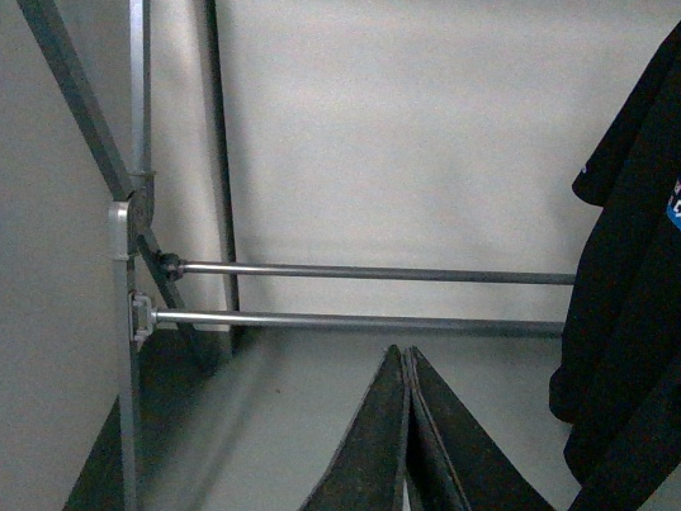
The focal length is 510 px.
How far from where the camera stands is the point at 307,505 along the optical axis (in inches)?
2.45

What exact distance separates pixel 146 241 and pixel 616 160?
828 millimetres

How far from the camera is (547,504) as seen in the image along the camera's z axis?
63 millimetres

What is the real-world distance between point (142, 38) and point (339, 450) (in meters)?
0.975

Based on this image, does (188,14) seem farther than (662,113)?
Yes

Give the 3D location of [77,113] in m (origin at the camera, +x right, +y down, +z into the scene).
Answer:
(-0.351, -0.190, 0.680)

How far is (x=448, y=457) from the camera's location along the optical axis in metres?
0.070

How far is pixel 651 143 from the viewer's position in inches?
26.96

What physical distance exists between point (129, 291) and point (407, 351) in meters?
0.864

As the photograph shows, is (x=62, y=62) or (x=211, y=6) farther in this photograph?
(x=211, y=6)

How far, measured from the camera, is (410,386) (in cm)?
8.5

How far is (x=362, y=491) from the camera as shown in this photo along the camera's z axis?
6.4cm

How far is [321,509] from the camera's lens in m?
0.061

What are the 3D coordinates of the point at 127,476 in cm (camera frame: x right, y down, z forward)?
(-41.9, 43.4, 98.2)

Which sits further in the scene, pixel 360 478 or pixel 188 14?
pixel 188 14

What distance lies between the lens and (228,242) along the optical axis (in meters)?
1.444

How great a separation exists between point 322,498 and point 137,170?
3.130 feet

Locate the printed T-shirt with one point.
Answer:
(663, 274)
